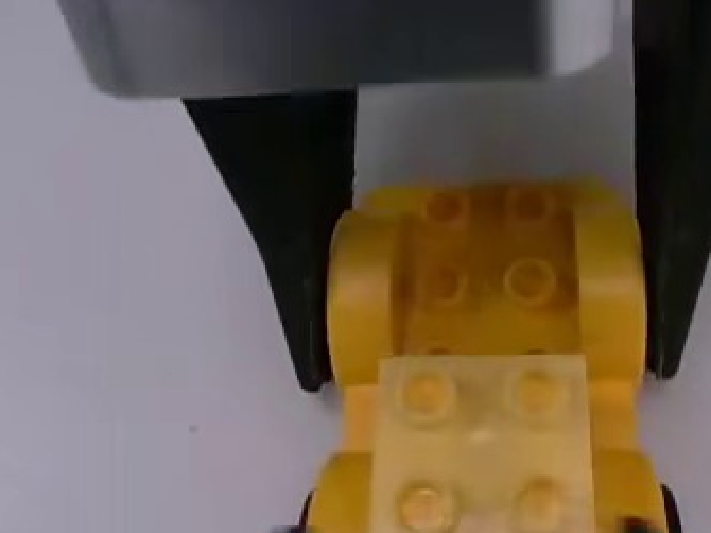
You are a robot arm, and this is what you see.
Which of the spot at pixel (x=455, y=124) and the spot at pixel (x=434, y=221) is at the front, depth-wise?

the spot at pixel (x=434, y=221)

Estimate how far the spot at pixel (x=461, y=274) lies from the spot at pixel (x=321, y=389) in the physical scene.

about 5.1 centimeters

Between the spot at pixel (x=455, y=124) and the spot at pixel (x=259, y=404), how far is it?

about 7.7 centimeters

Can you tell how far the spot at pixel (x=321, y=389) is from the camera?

about 17.1 centimeters

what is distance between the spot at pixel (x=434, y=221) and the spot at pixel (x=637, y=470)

about 5.1 centimeters

